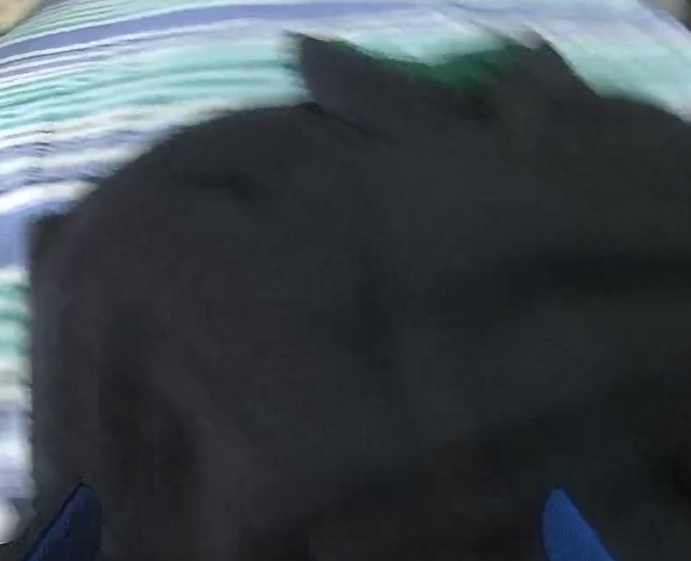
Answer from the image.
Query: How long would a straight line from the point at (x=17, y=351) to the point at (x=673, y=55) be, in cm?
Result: ~66.7 cm.
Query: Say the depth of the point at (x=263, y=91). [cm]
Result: ~37.8 cm.
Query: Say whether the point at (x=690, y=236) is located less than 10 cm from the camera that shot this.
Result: No.
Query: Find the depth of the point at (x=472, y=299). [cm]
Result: ~15.7 cm.
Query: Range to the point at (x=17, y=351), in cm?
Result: ~20.7 cm.
